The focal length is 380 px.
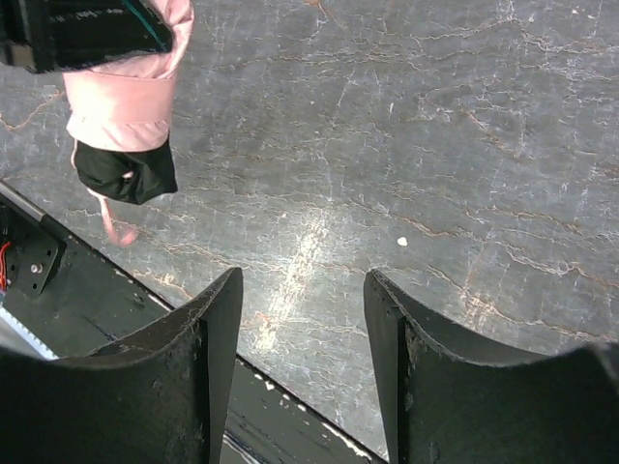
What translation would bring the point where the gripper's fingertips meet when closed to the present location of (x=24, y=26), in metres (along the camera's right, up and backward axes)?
(-0.115, 0.103, -0.006)

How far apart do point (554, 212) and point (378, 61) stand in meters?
0.17

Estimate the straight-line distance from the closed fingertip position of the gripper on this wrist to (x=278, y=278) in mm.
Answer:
169

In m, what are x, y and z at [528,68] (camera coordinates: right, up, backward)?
(0.154, 0.116, -0.262)

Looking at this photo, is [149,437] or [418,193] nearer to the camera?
[149,437]

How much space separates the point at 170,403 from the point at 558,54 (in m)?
0.31

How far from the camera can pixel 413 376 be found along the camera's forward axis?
83 mm

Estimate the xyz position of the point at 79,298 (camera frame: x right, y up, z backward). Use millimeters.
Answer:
(-233, -66, -384)

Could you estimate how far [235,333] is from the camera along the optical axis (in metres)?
0.13

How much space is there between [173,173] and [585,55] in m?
0.30

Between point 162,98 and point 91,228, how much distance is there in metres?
0.21

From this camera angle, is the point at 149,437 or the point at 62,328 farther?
the point at 62,328

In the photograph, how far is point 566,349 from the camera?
0.805 ft

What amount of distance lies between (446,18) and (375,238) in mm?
173

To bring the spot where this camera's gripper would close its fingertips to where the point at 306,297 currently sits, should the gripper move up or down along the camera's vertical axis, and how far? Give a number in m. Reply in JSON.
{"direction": "down", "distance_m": 0.034}

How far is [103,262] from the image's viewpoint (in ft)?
1.25

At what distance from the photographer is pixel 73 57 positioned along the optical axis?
18.4cm

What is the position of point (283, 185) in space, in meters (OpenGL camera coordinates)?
(-0.020, 0.041, -0.319)

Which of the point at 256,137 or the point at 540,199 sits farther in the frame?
the point at 256,137

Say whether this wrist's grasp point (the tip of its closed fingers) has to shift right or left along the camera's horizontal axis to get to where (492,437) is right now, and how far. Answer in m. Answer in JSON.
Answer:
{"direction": "right", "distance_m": 0.029}

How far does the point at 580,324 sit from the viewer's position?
0.24 metres

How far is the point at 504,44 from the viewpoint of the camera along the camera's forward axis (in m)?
0.27

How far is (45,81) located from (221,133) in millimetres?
246

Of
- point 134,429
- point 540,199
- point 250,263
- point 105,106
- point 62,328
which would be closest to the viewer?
point 134,429

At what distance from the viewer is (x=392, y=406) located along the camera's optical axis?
10.4 cm

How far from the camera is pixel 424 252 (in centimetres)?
27.9

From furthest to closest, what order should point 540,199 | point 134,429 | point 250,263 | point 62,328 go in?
1. point 62,328
2. point 250,263
3. point 540,199
4. point 134,429
